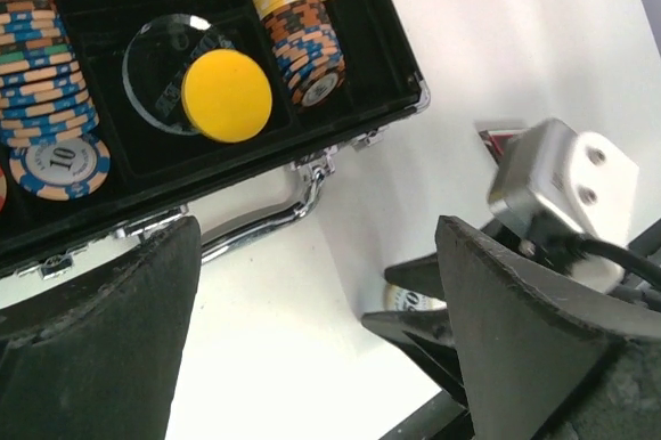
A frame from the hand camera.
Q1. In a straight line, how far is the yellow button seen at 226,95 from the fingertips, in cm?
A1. 13.4

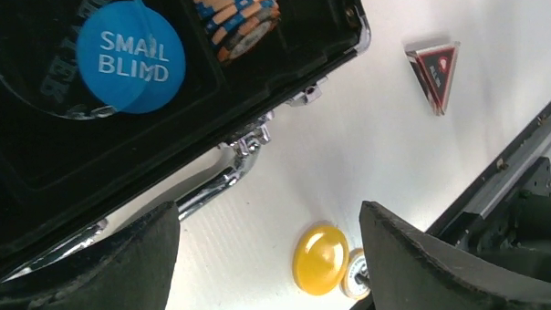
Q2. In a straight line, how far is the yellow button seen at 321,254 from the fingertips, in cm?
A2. 13.9

